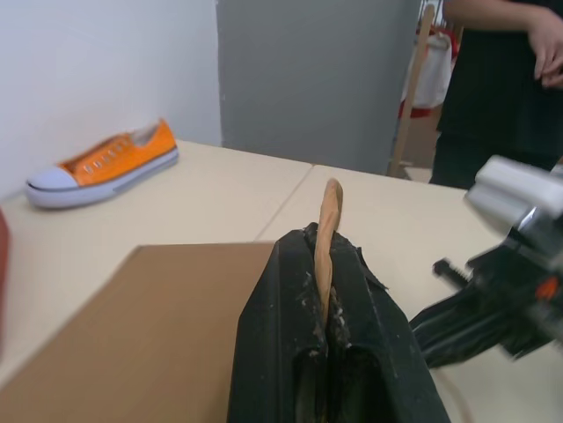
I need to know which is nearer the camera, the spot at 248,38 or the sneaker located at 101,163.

Should be the sneaker located at 101,163.

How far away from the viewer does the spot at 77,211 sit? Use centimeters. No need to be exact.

I'd estimate 51 cm.

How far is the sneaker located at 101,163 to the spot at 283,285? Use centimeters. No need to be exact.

That's roughly 56 cm.

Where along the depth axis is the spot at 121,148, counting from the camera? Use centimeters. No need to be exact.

Close to 57 cm.

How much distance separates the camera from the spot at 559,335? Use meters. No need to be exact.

Looks like 0.16 m.

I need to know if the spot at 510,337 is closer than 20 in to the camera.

yes

